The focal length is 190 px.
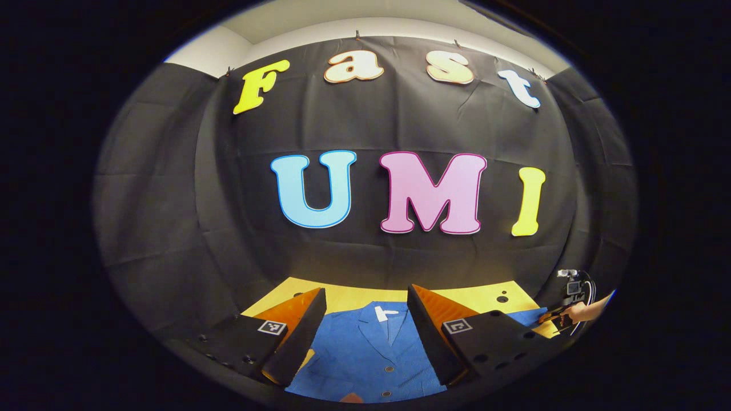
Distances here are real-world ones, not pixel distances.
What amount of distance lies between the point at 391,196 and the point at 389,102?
363mm

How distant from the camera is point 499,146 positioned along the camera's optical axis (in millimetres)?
441

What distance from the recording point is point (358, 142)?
1.855 ft

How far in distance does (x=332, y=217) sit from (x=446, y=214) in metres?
0.394

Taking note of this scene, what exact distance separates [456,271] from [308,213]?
2.040ft

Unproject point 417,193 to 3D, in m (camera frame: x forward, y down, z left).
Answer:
(0.564, -0.061, -0.169)

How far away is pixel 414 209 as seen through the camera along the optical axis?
0.583 meters

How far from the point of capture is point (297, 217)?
662 millimetres

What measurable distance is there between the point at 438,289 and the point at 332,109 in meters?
0.883

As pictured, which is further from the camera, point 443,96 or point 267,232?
point 267,232

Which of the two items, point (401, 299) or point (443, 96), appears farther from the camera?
point (401, 299)

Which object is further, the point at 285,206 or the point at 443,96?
the point at 285,206

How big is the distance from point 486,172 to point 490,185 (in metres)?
0.053

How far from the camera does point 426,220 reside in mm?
581

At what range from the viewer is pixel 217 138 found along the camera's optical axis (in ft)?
1.947

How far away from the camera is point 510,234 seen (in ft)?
1.711

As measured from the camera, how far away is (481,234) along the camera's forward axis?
1.803ft

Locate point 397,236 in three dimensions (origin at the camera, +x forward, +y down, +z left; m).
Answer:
(0.630, 0.105, -0.115)

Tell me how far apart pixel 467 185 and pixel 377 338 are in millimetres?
630

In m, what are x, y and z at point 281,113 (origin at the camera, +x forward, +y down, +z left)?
(0.564, -0.427, 0.324)

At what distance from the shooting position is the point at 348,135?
0.561 metres
